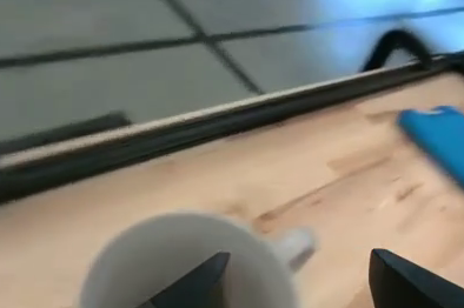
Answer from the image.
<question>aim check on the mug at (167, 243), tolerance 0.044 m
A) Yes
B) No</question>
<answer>B)</answer>
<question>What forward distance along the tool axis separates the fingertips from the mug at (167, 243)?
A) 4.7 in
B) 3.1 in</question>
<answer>B)</answer>
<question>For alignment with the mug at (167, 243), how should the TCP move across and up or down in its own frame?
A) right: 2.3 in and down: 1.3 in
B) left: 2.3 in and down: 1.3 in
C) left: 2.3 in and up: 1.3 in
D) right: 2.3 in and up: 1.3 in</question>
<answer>B)</answer>
